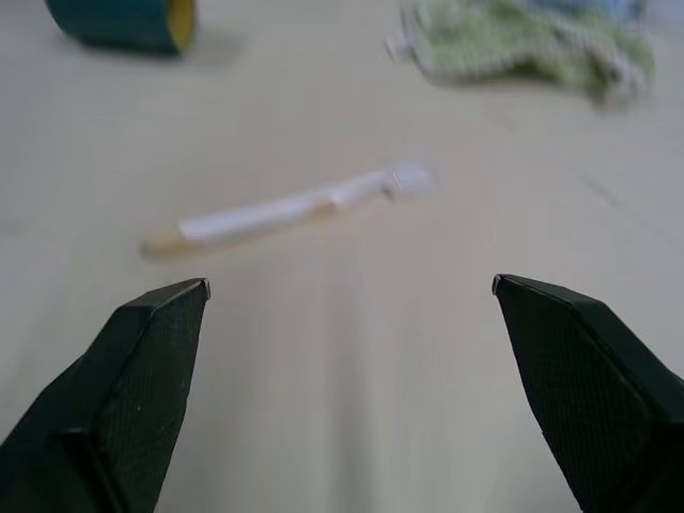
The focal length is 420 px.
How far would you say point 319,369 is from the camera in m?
0.191

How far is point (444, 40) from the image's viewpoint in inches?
17.40

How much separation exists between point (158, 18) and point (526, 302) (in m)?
0.349

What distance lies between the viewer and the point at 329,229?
9.95 inches

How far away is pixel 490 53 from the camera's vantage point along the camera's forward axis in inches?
16.34

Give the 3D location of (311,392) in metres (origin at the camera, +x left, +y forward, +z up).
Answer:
(0.011, 0.183, -0.060)

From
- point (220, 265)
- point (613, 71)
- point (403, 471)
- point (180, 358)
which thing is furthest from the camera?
point (613, 71)

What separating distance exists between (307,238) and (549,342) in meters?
0.178

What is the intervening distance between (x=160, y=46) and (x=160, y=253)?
21.7 cm

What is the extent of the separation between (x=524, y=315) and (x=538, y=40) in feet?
1.442

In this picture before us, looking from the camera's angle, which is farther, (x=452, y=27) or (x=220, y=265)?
(x=452, y=27)

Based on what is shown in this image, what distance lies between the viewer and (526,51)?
409 mm

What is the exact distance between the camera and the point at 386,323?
21.0 centimetres

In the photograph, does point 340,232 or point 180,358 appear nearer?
point 180,358

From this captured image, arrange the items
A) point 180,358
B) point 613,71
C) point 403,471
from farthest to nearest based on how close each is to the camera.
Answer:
point 613,71
point 403,471
point 180,358

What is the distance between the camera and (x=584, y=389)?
0.069 meters

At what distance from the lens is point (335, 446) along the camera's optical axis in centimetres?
17.0

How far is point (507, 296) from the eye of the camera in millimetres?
100

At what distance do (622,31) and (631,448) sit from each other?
0.511 meters

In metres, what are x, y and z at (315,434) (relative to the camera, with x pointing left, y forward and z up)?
(0.008, 0.172, -0.074)

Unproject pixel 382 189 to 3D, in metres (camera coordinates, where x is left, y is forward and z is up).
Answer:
(-0.031, 0.280, 0.043)

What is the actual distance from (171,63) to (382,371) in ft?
1.094
